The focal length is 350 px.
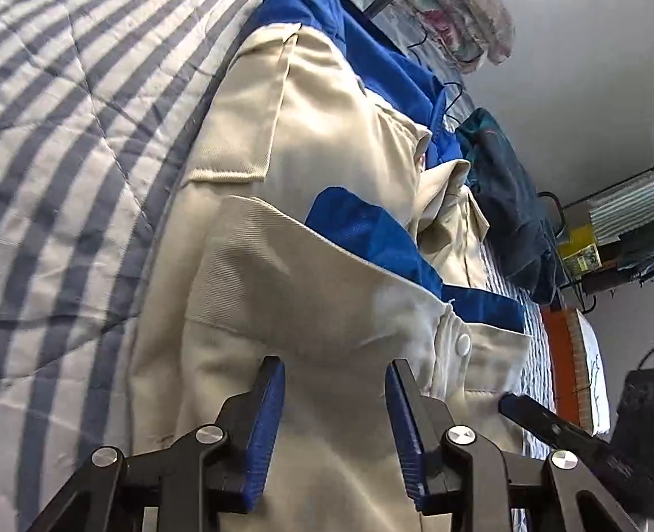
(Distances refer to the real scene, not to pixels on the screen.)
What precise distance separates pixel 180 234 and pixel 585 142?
8.128 feet

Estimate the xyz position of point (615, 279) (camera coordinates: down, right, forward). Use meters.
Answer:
(0.076, 2.265, 2.069)

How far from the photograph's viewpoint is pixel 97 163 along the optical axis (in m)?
0.132

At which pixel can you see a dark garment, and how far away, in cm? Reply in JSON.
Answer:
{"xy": [510, 214], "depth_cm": 42.3}

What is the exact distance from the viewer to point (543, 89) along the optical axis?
1513 mm

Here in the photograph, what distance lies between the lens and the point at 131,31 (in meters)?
0.161

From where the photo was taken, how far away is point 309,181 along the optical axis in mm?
161

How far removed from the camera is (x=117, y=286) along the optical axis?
12.5 centimetres

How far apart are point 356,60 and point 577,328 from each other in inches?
74.30

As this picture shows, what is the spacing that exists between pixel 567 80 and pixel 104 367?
2210mm

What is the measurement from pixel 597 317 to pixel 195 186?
3695 millimetres

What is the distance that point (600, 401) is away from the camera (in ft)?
4.965

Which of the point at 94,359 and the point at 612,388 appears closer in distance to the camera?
the point at 94,359

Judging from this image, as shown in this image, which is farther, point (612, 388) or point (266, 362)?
point (612, 388)

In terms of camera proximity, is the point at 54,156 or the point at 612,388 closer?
the point at 54,156

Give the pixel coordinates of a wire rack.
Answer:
(642, 219)

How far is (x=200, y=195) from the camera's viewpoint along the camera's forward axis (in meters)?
0.144

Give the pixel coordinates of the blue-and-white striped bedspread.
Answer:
(15, 173)

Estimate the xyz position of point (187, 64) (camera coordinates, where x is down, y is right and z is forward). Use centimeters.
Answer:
(-13.2, -9.0, 18.8)

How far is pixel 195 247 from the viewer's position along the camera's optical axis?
0.137 metres
